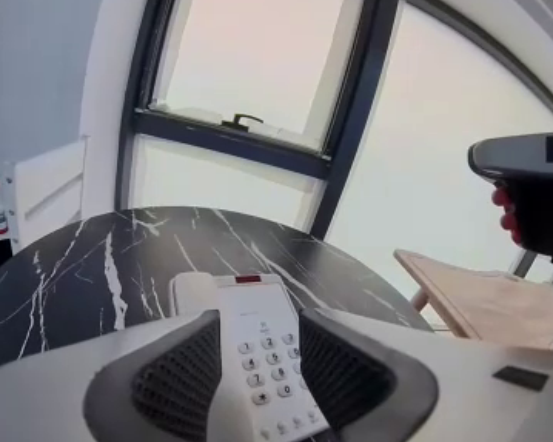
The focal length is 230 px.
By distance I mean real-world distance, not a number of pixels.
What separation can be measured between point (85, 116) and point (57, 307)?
65.3 cm

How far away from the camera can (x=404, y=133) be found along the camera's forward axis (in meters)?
0.94

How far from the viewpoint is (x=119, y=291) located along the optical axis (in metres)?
0.31

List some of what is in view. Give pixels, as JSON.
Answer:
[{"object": "telephone", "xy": [262, 373]}, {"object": "large window", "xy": [267, 63]}, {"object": "handset", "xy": [201, 293]}]

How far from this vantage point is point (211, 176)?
1.01 m

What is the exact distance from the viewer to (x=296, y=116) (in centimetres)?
92.8

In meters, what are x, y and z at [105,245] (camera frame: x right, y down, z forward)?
(-0.330, 0.054, 0.388)

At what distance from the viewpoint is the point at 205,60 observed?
2.666 feet

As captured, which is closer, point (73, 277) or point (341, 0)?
point (73, 277)

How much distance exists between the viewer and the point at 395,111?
903 mm

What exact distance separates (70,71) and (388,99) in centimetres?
121.7

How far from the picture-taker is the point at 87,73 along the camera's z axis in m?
0.50

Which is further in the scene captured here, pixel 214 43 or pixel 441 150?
pixel 441 150

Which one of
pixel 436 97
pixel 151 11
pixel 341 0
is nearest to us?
pixel 151 11

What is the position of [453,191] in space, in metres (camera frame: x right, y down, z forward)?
(0.932, -0.135, 1.063)

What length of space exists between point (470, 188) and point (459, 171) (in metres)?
0.14

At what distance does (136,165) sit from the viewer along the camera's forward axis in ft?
3.17

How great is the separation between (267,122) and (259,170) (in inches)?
8.32
